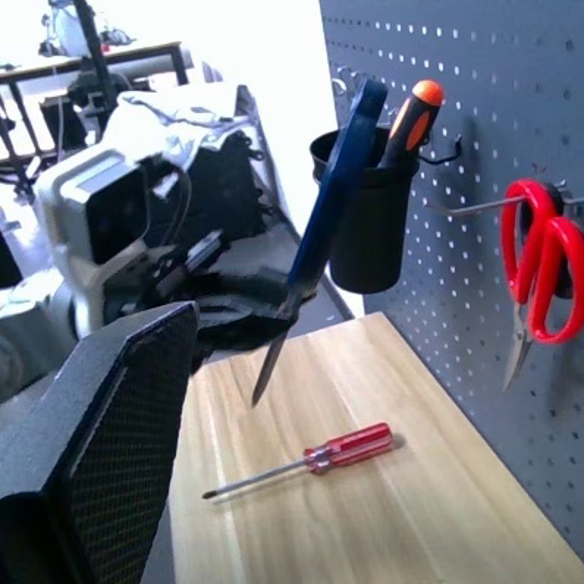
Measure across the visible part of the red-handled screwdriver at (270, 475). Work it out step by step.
Physical size ≈ 17.9 cm
Opposite edges: (203, 498), (392, 435)
Apparent size = √((392 − 203)² + (498 − 435)²) = 199 px
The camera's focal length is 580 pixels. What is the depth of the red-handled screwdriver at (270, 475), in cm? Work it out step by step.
Distance from the camera = focal length × physical size ÷ apparent size = 580 × 17.9 ÷ 199 = 52.2 cm
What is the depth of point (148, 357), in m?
0.08
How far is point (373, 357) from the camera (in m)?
0.67
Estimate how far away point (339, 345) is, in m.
0.70
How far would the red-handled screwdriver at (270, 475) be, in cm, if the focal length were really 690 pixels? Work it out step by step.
Distance from the camera = focal length × physical size ÷ apparent size = 690 × 17.9 ÷ 199 = 62.1 cm
